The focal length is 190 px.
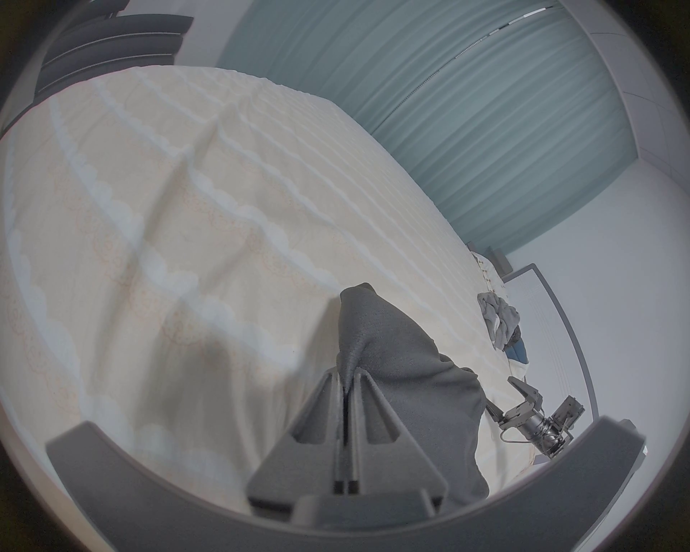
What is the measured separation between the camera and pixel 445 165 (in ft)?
3.910

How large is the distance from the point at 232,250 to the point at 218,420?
103mm

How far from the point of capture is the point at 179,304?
81mm

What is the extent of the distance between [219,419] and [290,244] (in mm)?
134

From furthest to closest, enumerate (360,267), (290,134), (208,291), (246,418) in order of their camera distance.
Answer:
1. (290,134)
2. (360,267)
3. (208,291)
4. (246,418)

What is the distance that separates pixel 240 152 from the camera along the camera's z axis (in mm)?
163

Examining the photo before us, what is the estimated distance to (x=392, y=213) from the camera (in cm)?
38.9

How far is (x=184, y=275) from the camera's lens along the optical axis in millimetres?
89

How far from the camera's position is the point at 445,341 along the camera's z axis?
10.55 inches

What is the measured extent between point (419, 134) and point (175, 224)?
1.566 metres

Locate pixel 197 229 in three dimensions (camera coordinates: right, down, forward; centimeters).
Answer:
(-10.0, -3.2, 10.6)

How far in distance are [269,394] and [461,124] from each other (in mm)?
1696

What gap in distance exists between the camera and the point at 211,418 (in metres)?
0.063

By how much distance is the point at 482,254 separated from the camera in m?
1.616

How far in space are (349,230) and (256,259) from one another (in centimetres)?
13.6

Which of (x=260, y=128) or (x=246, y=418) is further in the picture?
(x=260, y=128)

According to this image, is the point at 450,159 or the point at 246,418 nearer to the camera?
the point at 246,418

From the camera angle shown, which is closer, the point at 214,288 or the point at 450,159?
the point at 214,288

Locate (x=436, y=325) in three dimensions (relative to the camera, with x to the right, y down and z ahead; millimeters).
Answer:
(145, 76, 272)

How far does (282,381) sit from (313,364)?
0.026 meters

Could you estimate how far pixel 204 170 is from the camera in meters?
0.125

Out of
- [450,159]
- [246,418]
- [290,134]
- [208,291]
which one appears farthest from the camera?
[450,159]

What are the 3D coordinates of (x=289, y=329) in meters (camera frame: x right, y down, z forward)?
(-0.038, 0.036, 0.123)
